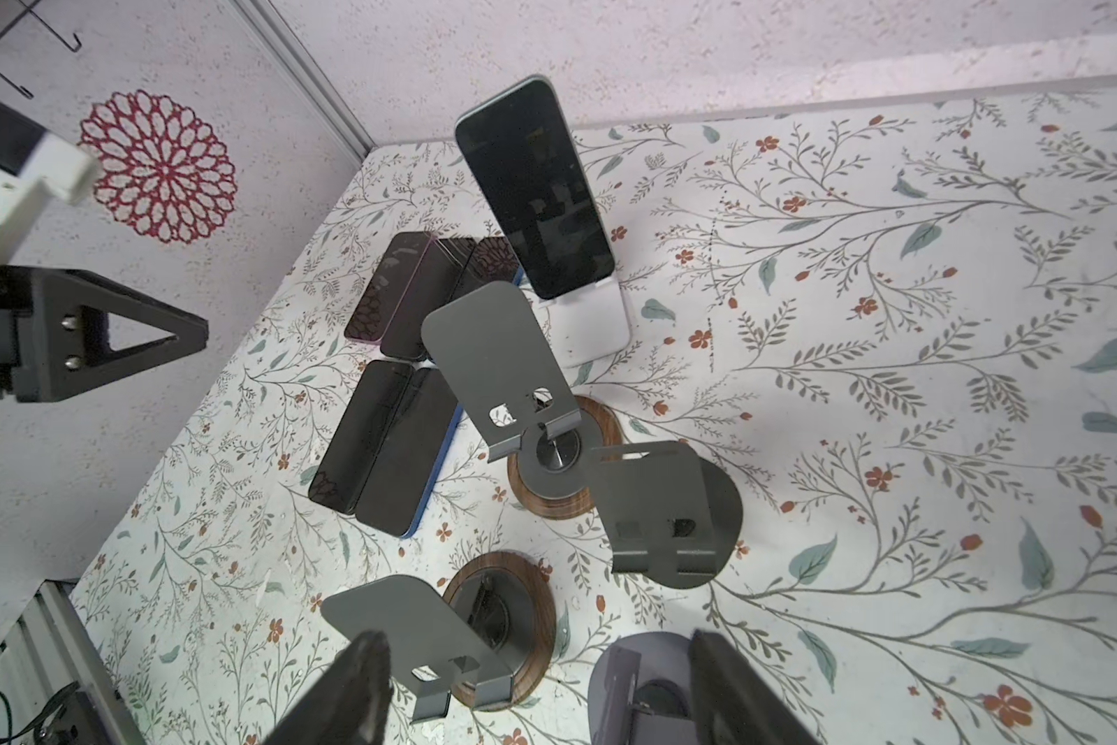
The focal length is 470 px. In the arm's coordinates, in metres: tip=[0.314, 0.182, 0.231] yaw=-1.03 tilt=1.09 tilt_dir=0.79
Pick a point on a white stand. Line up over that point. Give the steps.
White stand: pixel (584, 320)
Going straight down, the gripper lands at: (702, 690)
Offset right in the image ≈ -0.047 m
Offset up in the image ≈ 0.257 m
Image right, in the arm's axes = (cos(yaw), sin(yaw)) = (cos(-1.03), sin(-1.03)) = (0.515, -0.857)
Image up, in the arm's axes = (-sin(yaw), cos(yaw)) = (0.857, 0.515)
Move = offset right * image right + offset up * image up = -0.047 * (0.515, -0.857) + 0.257 * (0.857, 0.515) = (0.196, 0.173) m
Target = tip + move = (0.314, 0.182) + (0.196, 0.173) = (0.510, 0.355) m
Distance to move = sqrt(0.196^2 + 0.173^2) = 0.261 m
Lined up before moving (within 0.02 m)? 0.261 >= 0.02, so no
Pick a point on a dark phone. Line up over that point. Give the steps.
Dark phone: pixel (360, 430)
Going straight down, the gripper lands at: (702, 690)
Offset right in the image ≈ -0.286 m
Offset up in the image ≈ 0.213 m
Image right, in the arm's axes = (cos(yaw), sin(yaw)) = (cos(-1.03), sin(-1.03)) = (0.515, -0.857)
Image up, in the arm's axes = (-sin(yaw), cos(yaw)) = (0.857, 0.515)
Move = offset right * image right + offset up * image up = -0.286 * (0.515, -0.857) + 0.213 * (0.857, 0.515) = (0.035, 0.355) m
Target = tip + move = (0.314, 0.182) + (0.035, 0.355) = (0.349, 0.537) m
Distance to move = sqrt(0.035^2 + 0.355^2) = 0.357 m
Lined up before moving (within 0.02 m)? 0.357 >= 0.02, so no
